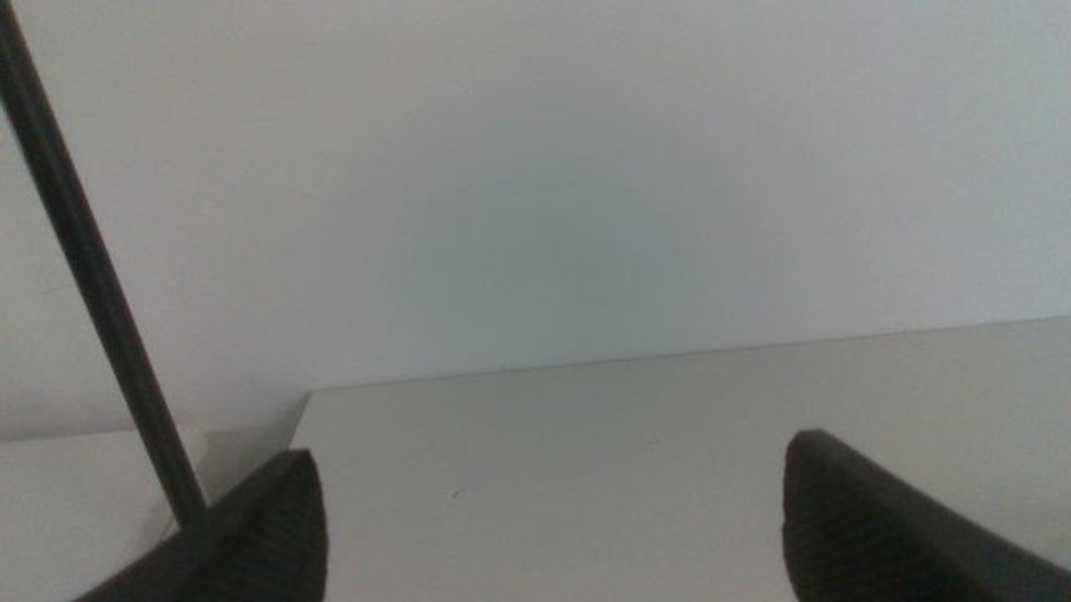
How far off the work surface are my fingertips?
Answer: approximately 288 mm
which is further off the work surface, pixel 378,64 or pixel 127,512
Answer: pixel 378,64
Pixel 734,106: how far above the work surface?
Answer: approximately 226 mm
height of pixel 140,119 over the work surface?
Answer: approximately 262 mm
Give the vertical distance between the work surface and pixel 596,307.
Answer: approximately 62 mm
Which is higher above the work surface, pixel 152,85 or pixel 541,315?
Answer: pixel 152,85
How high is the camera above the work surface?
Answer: approximately 370 mm
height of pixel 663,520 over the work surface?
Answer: approximately 0 mm
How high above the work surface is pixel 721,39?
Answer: approximately 277 mm
